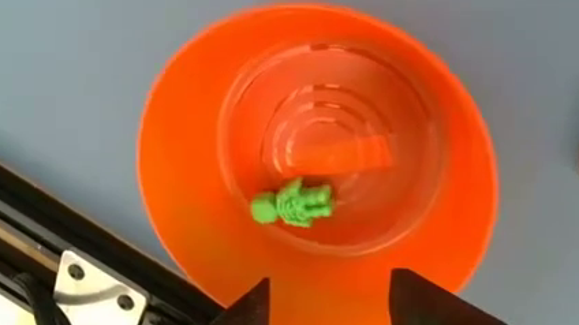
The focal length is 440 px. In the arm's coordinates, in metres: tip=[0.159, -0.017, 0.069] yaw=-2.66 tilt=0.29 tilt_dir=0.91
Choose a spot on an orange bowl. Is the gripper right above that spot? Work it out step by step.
Orange bowl: pixel (179, 238)
Spot straight below the gripper: (356, 175)
Offset right in the image ≈ -0.062 m
Offset up in the image ≈ -0.018 m
Image right, in the arm's axes = (cos(yaw), sin(yaw)) = (cos(-2.66), sin(-2.66)) = (-0.886, -0.463)
Image up, in the arm's axes = (-sin(yaw), cos(yaw)) = (0.463, -0.886)
Move = offset right × image right + offset up × image up = -0.062 × (-0.886, -0.463) + (-0.018) × (0.463, -0.886) = (0.047, 0.045) m
Target = tip + move = (0.159, -0.017) + (0.047, 0.045) = (0.206, 0.028) m
Length of the move = √(0.047² + 0.045²) = 0.065 m
Lined up (within 0.02 m)? 0.065 ≥ 0.02, so no
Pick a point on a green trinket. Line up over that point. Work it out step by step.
Green trinket: pixel (292, 206)
Spot straight below the gripper: (356, 175)
Offset right in the image ≈ -0.023 m
Offset up in the image ≈ -0.013 m
Image right, in the arm's axes = (cos(yaw), sin(yaw)) = (cos(-2.66), sin(-2.66)) = (-0.886, -0.463)
Image up, in the arm's axes = (-sin(yaw), cos(yaw)) = (0.463, -0.886)
Move = offset right × image right + offset up × image up = -0.023 × (-0.886, -0.463) + (-0.013) × (0.463, -0.886) = (0.014, 0.022) m
Target = tip + move = (0.159, -0.017) + (0.014, 0.022) = (0.173, 0.005) m
Length of the move = √(0.014² + 0.022²) = 0.026 m
Already lined up (within 0.02 m)? 0.026 ≥ 0.02, so no
